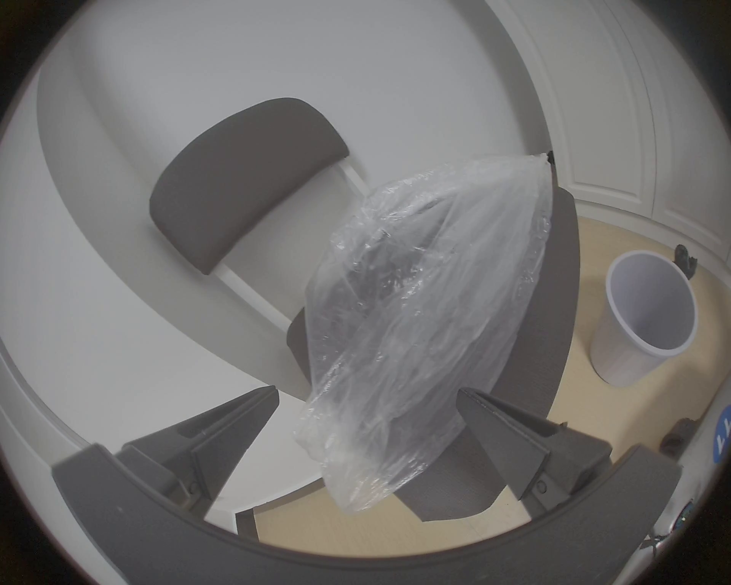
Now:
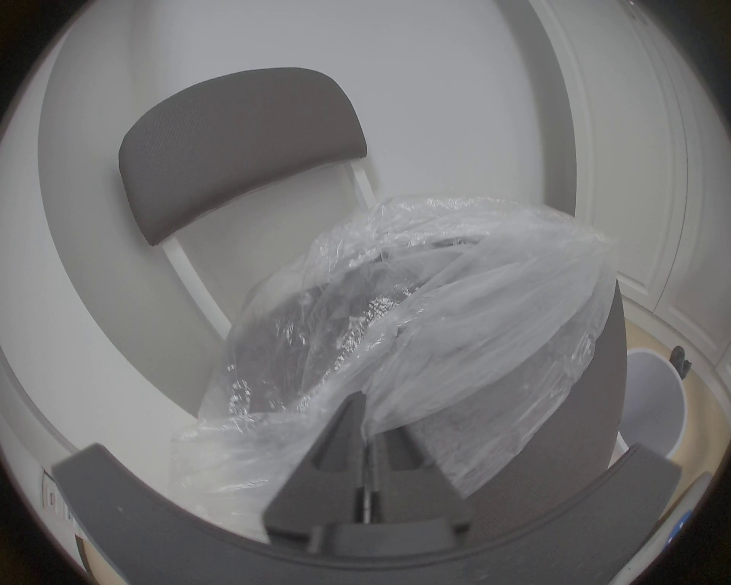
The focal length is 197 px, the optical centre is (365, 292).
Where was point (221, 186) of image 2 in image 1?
[248, 215]
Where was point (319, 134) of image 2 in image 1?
[308, 151]
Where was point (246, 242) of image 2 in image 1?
[274, 253]
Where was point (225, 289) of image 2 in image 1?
[267, 296]
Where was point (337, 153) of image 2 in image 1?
[326, 161]
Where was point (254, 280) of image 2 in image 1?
[288, 282]
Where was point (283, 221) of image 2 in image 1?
[299, 227]
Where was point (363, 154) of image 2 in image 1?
[347, 154]
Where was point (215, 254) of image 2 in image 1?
[252, 271]
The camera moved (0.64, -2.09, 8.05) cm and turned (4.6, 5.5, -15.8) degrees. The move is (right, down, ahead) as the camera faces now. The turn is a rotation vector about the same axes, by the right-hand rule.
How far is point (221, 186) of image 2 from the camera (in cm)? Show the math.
Match in image 1: (248, 215)
Lens distortion: too large to triangulate
Estimated depth: about 20.6 cm
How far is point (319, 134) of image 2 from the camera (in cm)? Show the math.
Match in image 1: (308, 151)
Lens distortion: too large to triangulate
Estimated depth: about 25.3 cm
